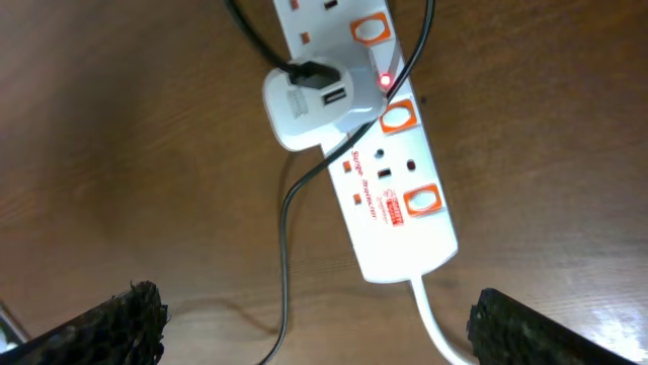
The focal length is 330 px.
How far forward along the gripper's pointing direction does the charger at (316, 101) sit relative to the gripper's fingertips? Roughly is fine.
0.11 metres
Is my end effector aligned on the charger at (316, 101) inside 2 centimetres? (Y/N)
N
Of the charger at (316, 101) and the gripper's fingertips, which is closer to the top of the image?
the charger at (316, 101)
